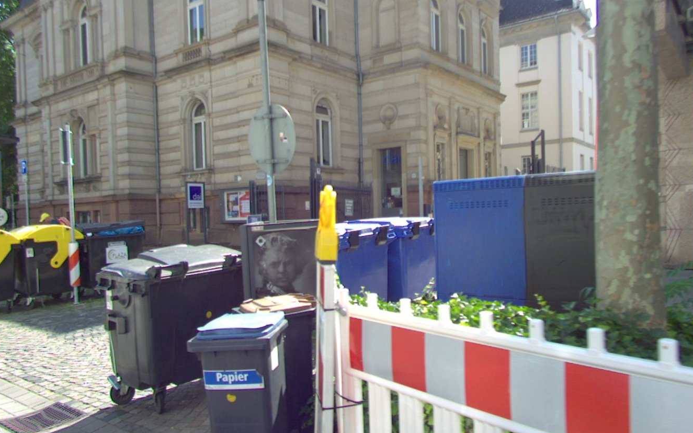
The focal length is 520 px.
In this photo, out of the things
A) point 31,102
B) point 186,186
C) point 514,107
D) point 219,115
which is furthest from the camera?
point 514,107

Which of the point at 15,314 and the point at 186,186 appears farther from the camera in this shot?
the point at 186,186

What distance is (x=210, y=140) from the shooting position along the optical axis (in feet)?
61.6

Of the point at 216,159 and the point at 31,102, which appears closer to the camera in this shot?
the point at 216,159

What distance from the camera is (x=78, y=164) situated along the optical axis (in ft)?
73.5

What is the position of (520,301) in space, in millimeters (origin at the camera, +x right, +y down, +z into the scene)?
(1741, 830, 5297)

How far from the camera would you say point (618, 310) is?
474 centimetres

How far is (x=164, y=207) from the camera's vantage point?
2033cm

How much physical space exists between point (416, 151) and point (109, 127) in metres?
12.0

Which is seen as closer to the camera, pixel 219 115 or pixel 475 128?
pixel 219 115

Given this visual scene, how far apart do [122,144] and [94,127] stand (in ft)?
6.37

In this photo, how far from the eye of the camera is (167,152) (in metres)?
20.3

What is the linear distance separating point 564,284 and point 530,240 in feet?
1.64

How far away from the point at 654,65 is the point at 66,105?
24.4m

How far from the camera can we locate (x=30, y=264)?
8.95 metres

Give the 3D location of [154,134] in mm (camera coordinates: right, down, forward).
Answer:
(-7708, -3208, 20687)

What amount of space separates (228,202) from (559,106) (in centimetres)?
2934

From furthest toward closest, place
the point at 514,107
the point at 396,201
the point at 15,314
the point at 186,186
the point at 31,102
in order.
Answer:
1. the point at 514,107
2. the point at 31,102
3. the point at 396,201
4. the point at 186,186
5. the point at 15,314

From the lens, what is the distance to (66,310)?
9010 mm

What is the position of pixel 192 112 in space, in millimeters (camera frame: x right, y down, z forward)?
(-5937, -3869, 19891)

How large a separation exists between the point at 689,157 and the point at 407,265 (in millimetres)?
5875

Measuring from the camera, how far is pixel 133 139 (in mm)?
19960

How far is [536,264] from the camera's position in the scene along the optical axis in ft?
17.0
